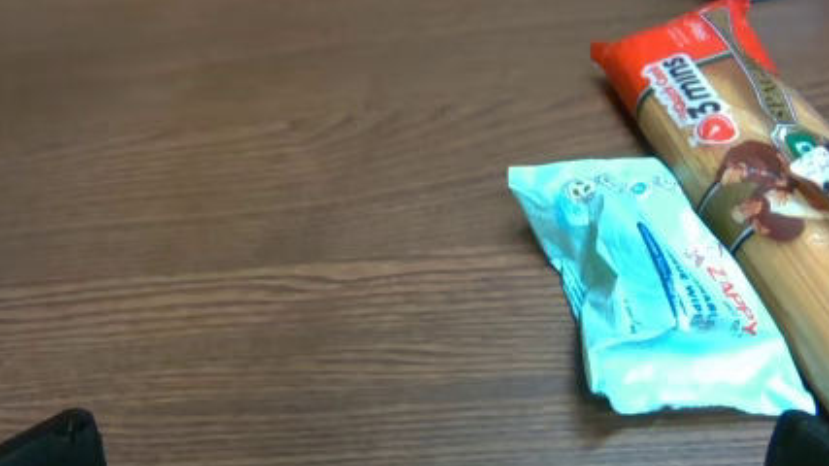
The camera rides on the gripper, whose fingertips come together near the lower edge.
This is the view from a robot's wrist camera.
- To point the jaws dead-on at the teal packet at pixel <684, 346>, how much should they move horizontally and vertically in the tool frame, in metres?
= right by 0.098, down by 0.072
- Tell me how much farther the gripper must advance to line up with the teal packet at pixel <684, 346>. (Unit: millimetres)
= 120
